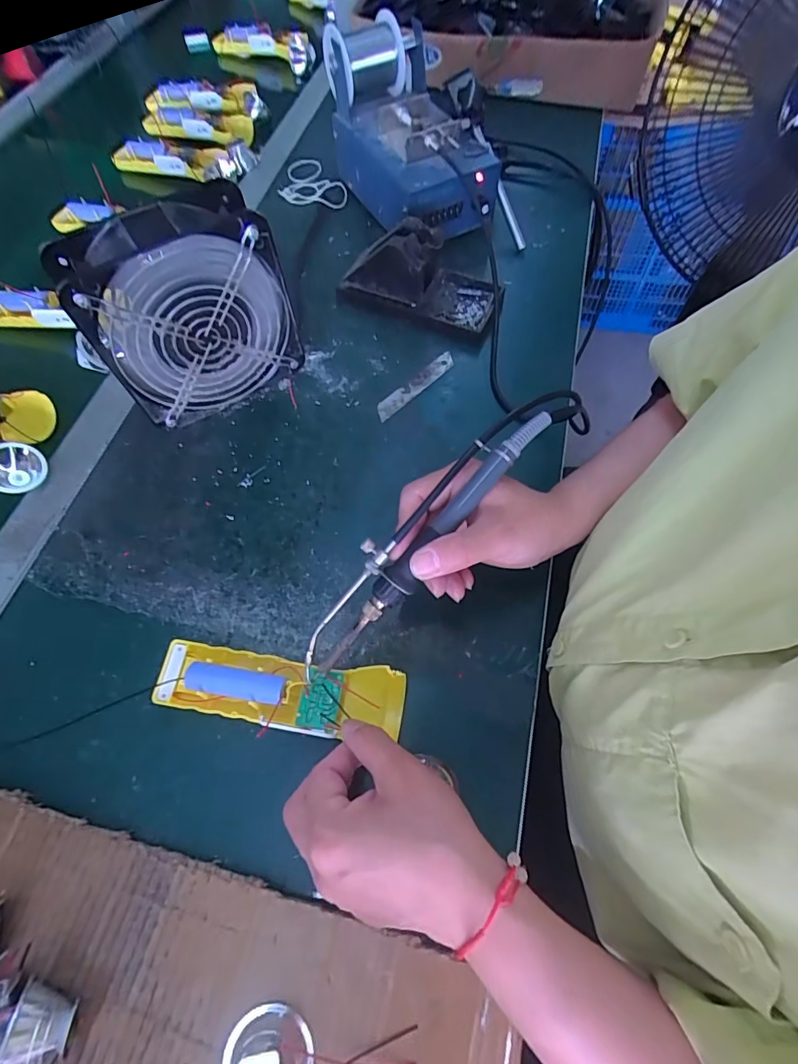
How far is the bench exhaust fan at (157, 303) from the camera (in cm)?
38.1
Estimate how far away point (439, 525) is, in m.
0.268
